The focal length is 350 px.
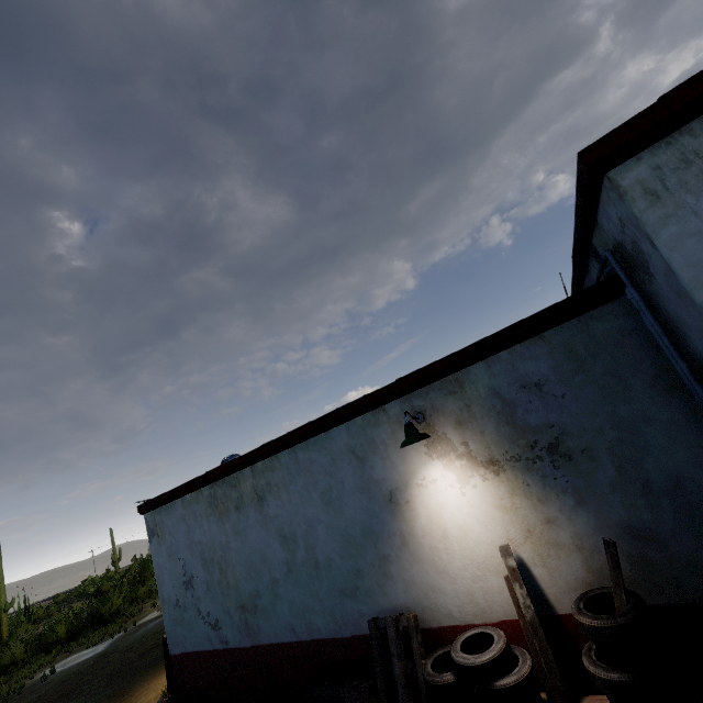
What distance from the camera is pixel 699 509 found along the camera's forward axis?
145 inches

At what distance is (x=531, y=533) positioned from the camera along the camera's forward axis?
447 cm

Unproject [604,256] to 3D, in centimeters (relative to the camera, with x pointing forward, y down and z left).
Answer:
(371, -100, -267)

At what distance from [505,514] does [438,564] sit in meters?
1.26

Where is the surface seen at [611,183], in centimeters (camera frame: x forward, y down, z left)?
(291, -139, -215)

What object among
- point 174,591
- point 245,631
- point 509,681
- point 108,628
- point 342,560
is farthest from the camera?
point 108,628

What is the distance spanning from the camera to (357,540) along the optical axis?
18.9ft

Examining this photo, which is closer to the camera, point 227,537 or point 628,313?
point 628,313

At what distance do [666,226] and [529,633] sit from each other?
465 centimetres

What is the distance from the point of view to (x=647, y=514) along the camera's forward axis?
153 inches

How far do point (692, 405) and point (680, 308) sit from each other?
154 centimetres

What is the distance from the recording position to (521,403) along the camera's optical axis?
4.61 metres

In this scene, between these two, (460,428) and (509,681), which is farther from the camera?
(460,428)

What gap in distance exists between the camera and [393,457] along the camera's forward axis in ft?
18.1

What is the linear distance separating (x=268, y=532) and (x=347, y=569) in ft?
5.93

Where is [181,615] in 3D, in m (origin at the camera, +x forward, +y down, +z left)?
(8.00, 6.01, 3.86)

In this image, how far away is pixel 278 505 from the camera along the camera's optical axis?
6676 millimetres

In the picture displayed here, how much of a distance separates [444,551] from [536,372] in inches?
112

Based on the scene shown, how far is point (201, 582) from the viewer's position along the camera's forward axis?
7.71m

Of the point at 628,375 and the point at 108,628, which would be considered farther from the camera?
the point at 108,628

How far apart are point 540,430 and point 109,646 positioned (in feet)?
76.2

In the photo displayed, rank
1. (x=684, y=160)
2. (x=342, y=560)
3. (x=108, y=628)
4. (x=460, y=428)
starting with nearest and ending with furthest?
(x=684, y=160) → (x=460, y=428) → (x=342, y=560) → (x=108, y=628)

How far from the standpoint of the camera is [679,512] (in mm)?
3758
